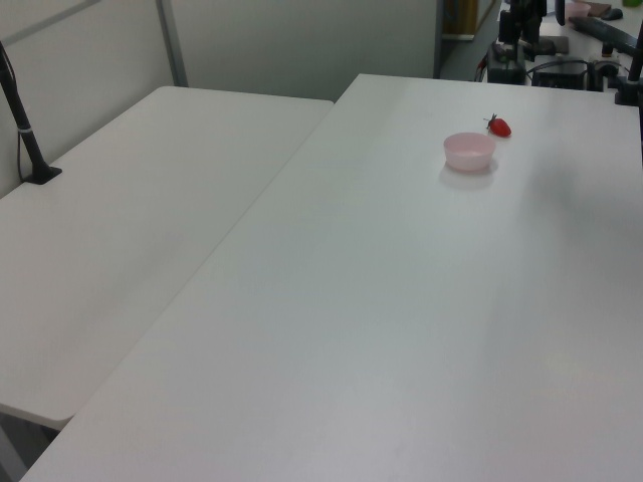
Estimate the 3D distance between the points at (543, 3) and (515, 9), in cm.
10.1
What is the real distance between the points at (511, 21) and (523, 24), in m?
0.041
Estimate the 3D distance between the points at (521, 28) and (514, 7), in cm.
4.2
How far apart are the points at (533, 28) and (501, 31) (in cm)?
12.2
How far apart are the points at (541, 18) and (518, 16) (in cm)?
9.3
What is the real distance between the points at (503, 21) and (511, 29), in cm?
2.2
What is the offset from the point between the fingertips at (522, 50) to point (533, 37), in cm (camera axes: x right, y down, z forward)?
2.8, -3.2, 1.6
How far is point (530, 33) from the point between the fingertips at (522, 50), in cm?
4.8
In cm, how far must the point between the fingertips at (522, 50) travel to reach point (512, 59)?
4.9
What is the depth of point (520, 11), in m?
1.170
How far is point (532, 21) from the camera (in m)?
1.251
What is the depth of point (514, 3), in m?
1.165
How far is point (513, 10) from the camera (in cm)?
116.5
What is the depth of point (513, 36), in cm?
117.9
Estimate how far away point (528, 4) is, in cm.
118.4
